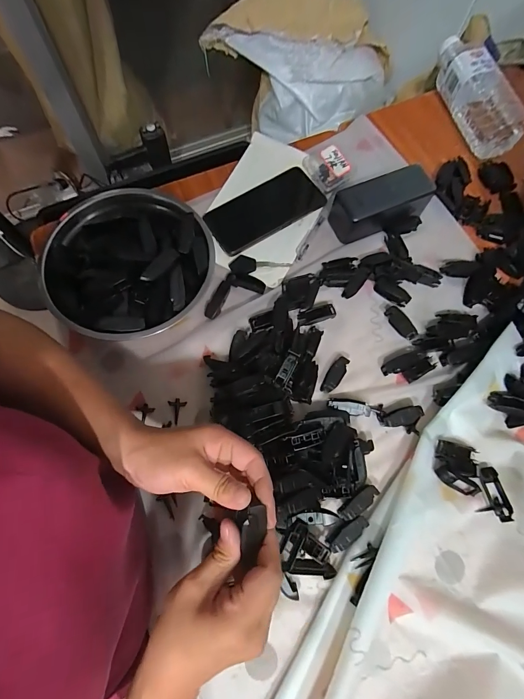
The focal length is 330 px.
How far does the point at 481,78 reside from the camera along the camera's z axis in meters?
0.519

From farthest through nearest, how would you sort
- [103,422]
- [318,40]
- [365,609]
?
[318,40], [365,609], [103,422]

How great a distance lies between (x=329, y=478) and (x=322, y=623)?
14.2 centimetres

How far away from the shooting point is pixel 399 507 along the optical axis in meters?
0.333

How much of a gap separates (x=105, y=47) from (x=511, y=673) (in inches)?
55.27

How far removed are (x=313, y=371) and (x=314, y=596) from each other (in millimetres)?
243

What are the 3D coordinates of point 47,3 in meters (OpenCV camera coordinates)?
(-0.521, -0.824, 0.837)

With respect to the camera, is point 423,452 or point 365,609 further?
point 423,452

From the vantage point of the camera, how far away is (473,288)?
1.475ft

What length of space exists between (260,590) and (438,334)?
0.352 meters

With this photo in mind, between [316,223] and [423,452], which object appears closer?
[423,452]

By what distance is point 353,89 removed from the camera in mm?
944

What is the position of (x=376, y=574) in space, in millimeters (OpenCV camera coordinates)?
(112, 225, 307)

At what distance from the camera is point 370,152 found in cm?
51.0

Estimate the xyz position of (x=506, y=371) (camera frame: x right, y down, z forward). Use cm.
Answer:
(28.7, 3.0, 39.4)

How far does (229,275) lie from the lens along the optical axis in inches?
17.47

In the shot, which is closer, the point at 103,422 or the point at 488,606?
the point at 103,422

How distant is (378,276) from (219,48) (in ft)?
2.921

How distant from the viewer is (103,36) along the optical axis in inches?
33.88

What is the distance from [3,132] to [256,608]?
5.752 ft

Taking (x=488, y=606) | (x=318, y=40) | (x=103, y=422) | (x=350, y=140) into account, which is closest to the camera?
(x=103, y=422)

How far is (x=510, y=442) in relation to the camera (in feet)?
1.226

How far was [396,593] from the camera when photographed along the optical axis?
1.046 ft
